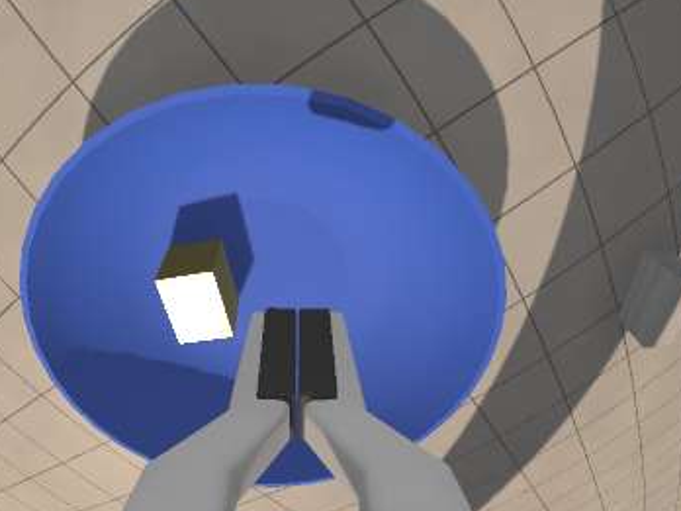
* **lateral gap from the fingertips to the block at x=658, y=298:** Right: 198mm.
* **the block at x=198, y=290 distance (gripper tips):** 77mm.
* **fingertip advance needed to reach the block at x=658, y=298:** 76mm.
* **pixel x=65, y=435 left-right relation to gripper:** Left.
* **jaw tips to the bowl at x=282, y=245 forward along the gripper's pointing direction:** 89mm.
